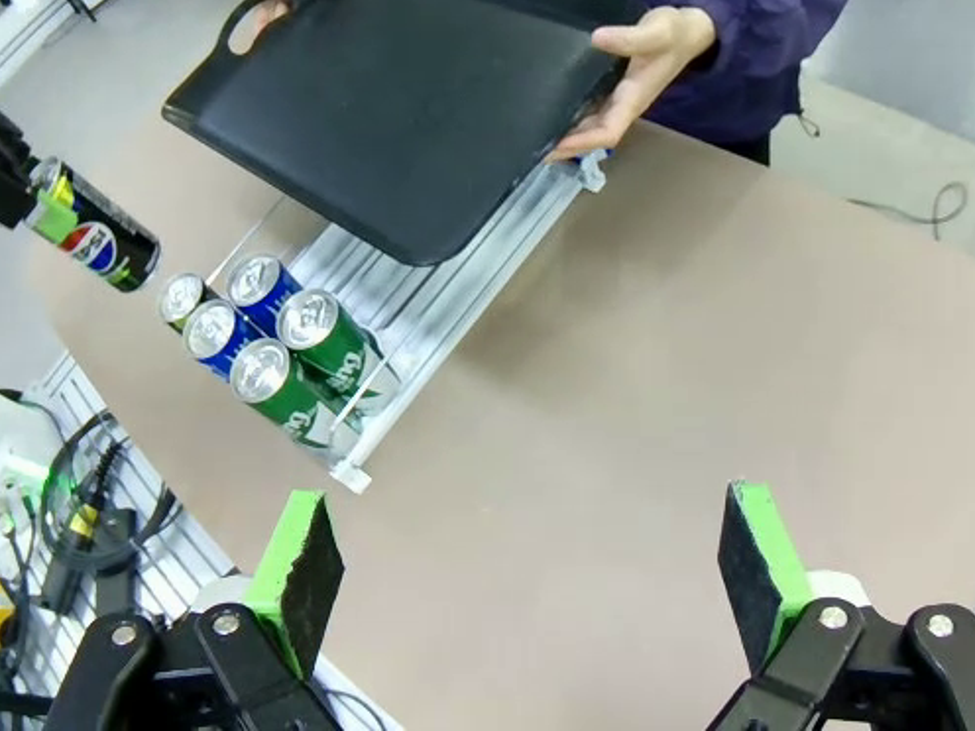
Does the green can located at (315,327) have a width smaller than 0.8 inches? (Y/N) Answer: N
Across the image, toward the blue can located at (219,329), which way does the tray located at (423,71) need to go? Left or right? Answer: left
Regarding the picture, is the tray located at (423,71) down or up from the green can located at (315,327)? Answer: up
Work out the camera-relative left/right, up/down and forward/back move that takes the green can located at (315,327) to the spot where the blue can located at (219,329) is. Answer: left by 3.5 inches; down by 0.2 inches; forward by 0.8 inches
